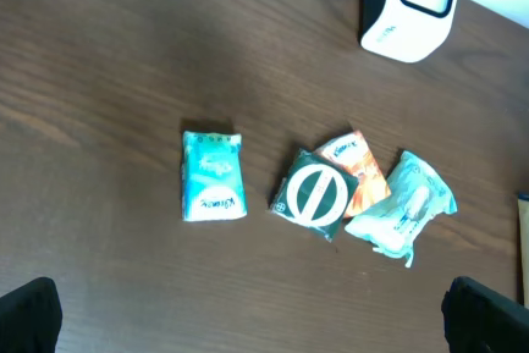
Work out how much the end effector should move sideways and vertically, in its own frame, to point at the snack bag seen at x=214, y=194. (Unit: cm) Go 2.9 centimetres to the left and 9.8 centimetres down.
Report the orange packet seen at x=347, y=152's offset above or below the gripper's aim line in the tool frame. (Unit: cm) It's 9.1 centimetres down.
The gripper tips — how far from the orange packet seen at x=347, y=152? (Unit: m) roughly 0.312 metres
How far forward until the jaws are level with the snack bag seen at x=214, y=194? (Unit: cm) 21.3 centimetres more.
